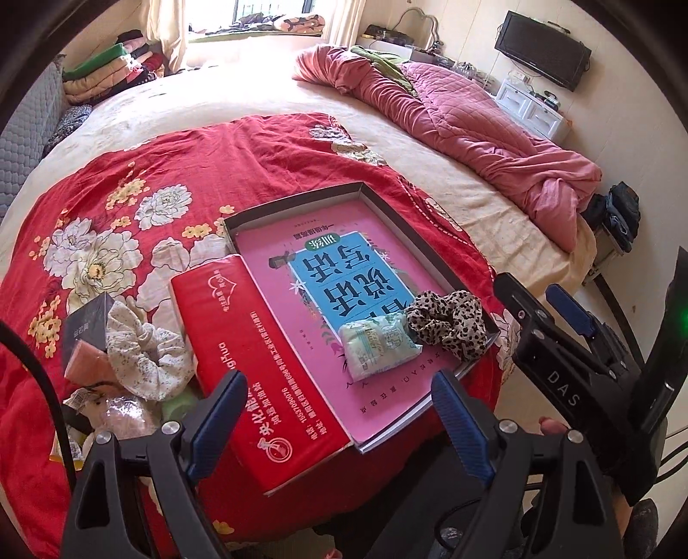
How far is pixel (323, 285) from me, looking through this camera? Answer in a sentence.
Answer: From the lens, pixel (323, 285) is about 0.309 m away.
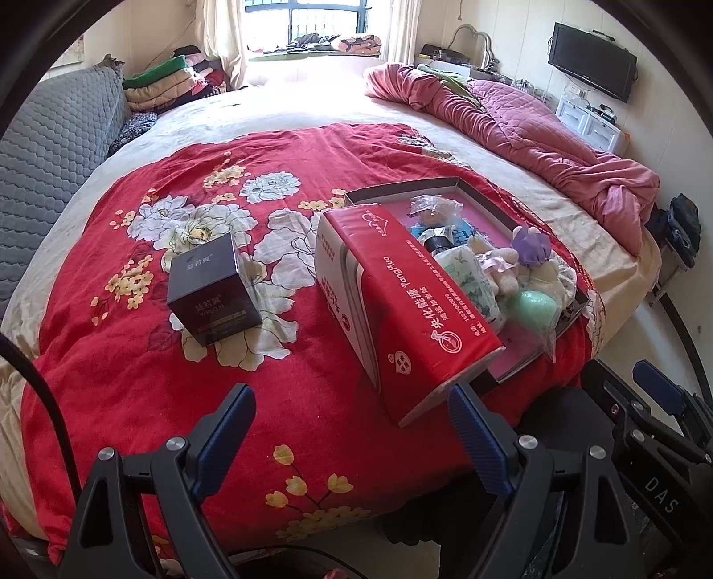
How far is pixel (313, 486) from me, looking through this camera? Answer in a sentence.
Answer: From the lens, pixel (313, 486) is about 0.181 m away.
